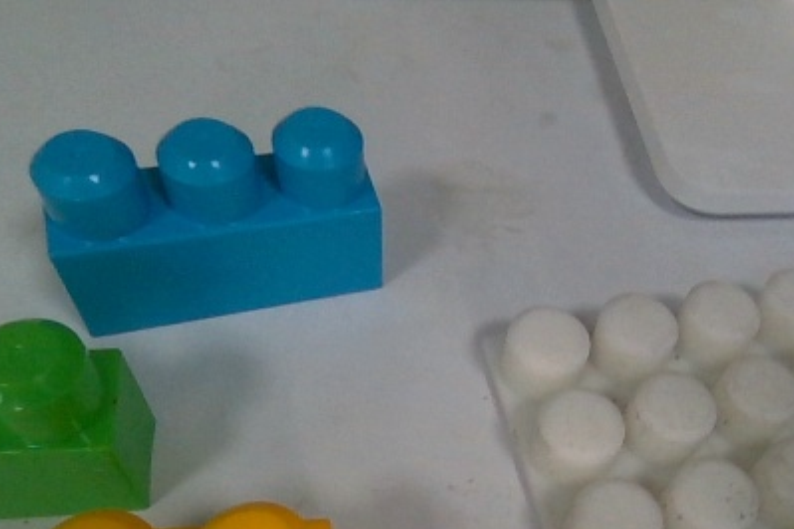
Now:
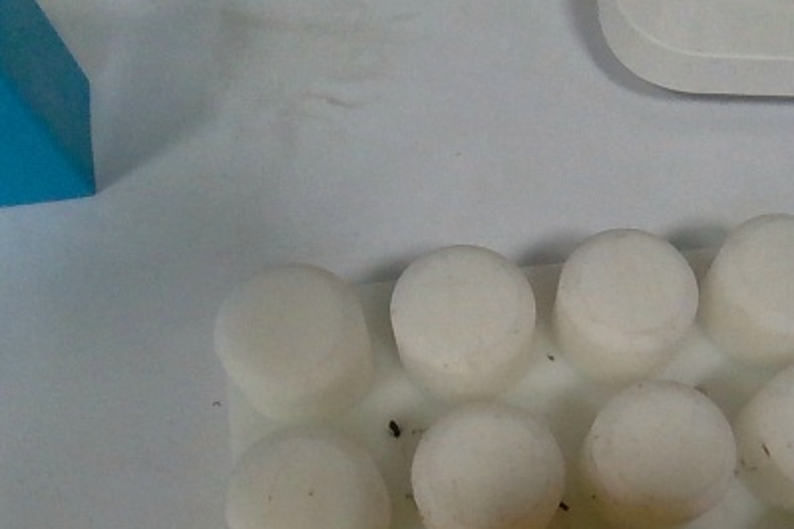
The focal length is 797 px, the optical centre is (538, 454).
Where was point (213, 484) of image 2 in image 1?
[497, 441]
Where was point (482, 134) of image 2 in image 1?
[600, 243]
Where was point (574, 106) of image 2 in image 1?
[648, 225]
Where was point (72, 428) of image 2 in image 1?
[405, 416]
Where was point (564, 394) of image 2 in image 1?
[691, 375]
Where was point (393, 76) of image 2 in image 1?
[540, 214]
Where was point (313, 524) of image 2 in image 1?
[595, 432]
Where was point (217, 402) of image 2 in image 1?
[486, 397]
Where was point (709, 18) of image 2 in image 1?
[724, 172]
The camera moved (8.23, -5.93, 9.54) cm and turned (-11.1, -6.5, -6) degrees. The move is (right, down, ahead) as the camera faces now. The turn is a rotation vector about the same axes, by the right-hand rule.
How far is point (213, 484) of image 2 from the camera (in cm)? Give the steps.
Match in image 1: (497, 441)
Lens distortion: small
With the camera's turn undone = (497, 441) rotated by (11.1, 6.5, 6) degrees = (598, 285)
Shift in x = 598 - 213 = 385 px
Pixels from centre = 598 - 538 = 60 px
Depth = (focal length · move right - pixels from centre · move ahead) / shift = (797 · 8.23 - 60 · 9.54) / 385 = (6559.31 - 572.4) / 385 = 5986.91 / 385 = 15.6 cm
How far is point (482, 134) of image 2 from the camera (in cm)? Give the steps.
Match in image 1: (600, 243)
Lens distortion: small
With the camera's turn undone = (600, 243) rotated by (11.1, 6.5, 6) degrees = (733, 75)
Shift in x = 733 - 482 = 251 px
Pixels from centre = 733 - 538 = 195 px
Depth = (focal length · move right - pixels from centre · move ahead) / shift = (797 · 8.23 - 195 · 9.54) / 251 = (6559.31 - 1860.3) / 251 = 4699.01 / 251 = 18.7 cm
